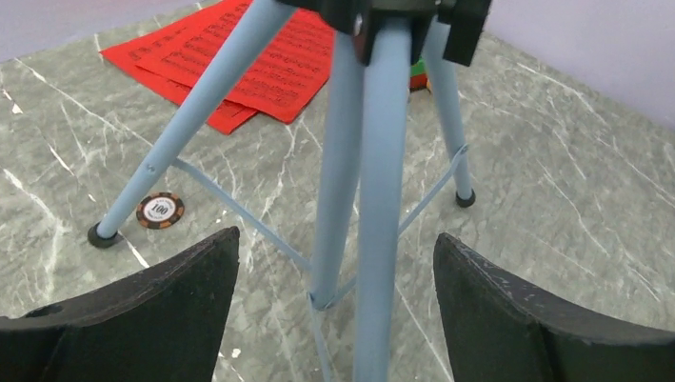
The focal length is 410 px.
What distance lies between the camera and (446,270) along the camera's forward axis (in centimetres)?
13.0

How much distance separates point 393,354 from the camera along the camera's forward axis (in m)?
0.315

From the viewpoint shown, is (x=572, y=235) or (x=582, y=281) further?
(x=572, y=235)

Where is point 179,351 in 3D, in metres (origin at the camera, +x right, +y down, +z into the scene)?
(-0.038, 0.039, 0.100)

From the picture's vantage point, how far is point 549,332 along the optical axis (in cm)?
6.3

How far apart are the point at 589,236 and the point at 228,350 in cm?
36.0

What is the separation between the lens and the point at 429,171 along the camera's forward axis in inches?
17.42

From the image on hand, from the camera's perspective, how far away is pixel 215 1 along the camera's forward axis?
61.7 centimetres

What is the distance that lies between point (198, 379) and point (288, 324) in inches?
8.47

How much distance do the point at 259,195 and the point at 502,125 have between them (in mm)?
313

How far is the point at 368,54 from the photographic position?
137mm

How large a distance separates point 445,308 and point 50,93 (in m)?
0.500

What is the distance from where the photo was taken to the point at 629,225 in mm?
422

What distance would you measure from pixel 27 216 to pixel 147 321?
357 mm

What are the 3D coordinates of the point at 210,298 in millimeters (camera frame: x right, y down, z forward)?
(-37, 32, 122)

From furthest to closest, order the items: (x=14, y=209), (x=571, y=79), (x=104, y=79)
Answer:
1. (x=571, y=79)
2. (x=104, y=79)
3. (x=14, y=209)

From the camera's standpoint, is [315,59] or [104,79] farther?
[315,59]

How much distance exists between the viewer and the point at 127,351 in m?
0.078

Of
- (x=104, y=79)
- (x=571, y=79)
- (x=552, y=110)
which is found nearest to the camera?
(x=104, y=79)

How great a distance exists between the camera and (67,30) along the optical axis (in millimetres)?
516

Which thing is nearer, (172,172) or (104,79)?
(172,172)

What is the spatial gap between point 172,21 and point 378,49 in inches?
21.07

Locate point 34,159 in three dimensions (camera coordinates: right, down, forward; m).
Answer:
(-0.289, -0.030, 0.399)
